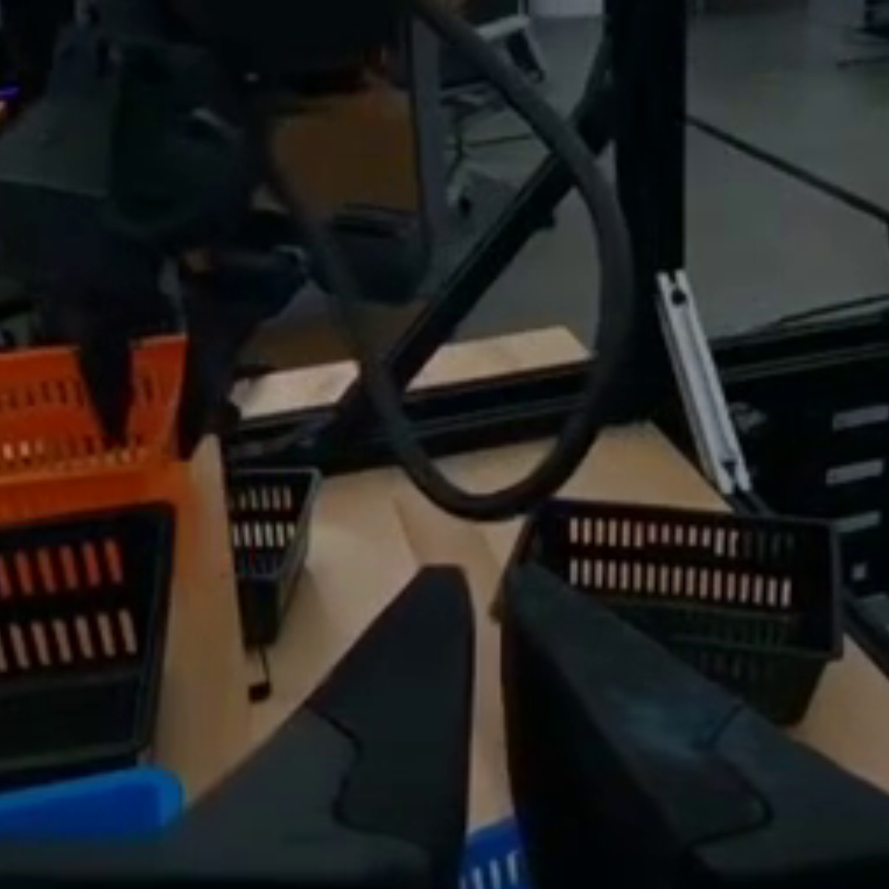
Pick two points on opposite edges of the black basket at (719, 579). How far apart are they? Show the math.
Actual size ≈ 14.0 cm
Edges: (610, 504), (839, 647)
Apparent size = √((839 − 610)² + (647 − 504)²) = 270 px
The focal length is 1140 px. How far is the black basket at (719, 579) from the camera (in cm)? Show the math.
Depth = focal length × actual size ÷ apparent size = 1140 × 14.0 ÷ 270 = 59.1 cm
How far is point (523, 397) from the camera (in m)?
0.837
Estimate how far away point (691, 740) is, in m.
0.070
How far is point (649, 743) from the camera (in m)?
0.071
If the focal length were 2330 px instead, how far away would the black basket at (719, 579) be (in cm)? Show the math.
Depth = focal length × actual size ÷ apparent size = 2330 × 14.0 ÷ 270 = 120.8 cm
